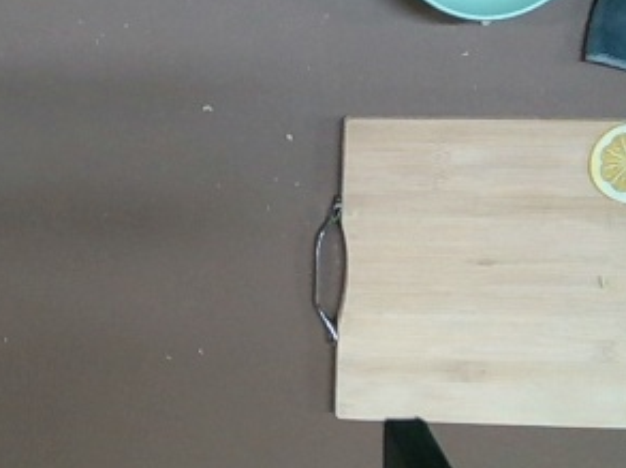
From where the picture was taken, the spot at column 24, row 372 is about 656 millimetres away.
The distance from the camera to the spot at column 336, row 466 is 693 millimetres.
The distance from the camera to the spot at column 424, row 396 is 666 millimetres.
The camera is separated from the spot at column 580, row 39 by 603 millimetres.
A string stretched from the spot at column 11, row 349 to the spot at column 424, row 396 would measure 324 millimetres.
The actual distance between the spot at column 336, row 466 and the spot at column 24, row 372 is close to 260 millimetres.
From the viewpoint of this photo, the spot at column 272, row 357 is 663 millimetres away.
